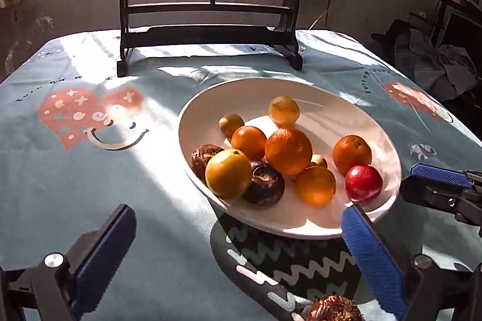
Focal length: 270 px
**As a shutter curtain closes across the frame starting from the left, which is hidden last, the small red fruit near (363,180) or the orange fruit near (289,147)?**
The small red fruit

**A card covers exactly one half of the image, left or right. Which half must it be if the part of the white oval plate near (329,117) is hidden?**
Right

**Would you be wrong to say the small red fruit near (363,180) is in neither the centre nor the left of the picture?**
No

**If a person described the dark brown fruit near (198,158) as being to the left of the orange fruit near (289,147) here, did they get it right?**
Yes

